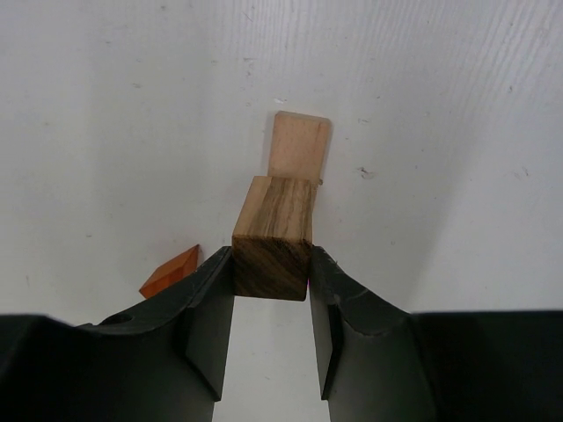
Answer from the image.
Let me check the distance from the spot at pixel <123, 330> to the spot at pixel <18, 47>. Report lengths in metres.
Around 0.220 metres.
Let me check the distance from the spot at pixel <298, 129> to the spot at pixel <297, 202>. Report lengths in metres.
Around 0.050 metres.
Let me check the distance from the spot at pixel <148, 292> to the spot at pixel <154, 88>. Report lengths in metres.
Around 0.128 metres.
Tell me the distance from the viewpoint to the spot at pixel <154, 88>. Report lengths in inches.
About 7.8 inches.
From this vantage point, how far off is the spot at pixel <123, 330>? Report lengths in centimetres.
Approximately 5.9 centimetres.
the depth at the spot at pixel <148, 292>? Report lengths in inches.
I'd estimate 8.9 inches.
